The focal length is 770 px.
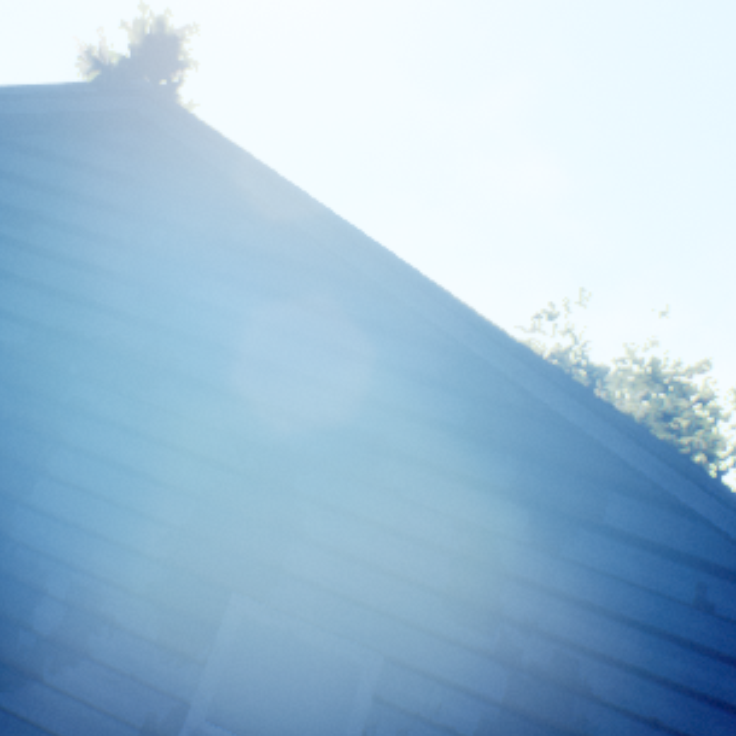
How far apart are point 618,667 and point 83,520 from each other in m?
3.56

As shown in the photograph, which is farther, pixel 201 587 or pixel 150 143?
pixel 150 143

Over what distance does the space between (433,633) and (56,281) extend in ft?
12.2

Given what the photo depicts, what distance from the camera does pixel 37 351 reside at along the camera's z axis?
5.71 m

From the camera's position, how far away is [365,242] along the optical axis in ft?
17.3

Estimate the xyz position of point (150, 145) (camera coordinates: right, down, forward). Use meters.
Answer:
(-1.85, -1.89, 6.19)

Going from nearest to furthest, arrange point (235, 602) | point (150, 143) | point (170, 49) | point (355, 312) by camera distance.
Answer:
point (235, 602) < point (355, 312) < point (150, 143) < point (170, 49)

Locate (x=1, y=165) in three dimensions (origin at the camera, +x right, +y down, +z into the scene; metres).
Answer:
(-3.14, -1.73, 6.15)

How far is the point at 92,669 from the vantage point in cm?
515

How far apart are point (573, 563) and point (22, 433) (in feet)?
12.8

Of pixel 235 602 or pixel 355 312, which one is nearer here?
pixel 235 602

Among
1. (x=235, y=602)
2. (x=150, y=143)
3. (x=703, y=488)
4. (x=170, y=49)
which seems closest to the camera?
(x=703, y=488)

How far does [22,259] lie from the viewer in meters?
5.91

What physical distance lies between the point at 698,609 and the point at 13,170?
235 inches

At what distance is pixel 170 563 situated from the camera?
5.32 m

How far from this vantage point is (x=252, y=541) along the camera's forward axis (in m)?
5.36

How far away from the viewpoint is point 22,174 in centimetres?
612

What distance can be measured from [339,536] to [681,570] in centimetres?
216

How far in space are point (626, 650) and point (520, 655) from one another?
2.10ft

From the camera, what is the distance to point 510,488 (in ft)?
17.9

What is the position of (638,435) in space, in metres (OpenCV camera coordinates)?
(1.59, 0.36, 4.93)

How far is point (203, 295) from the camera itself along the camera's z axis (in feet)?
19.1
